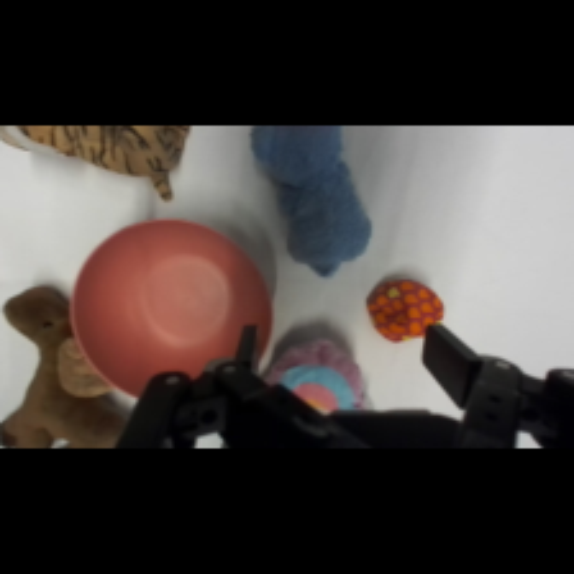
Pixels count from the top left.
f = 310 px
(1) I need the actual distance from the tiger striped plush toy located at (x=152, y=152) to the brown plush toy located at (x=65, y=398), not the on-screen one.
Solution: 0.25m
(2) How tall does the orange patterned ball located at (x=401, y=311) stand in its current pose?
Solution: 0.06m
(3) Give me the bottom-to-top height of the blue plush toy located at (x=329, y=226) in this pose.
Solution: 0.07m
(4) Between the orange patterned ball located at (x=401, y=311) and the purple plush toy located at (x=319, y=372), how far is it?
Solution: 0.10m
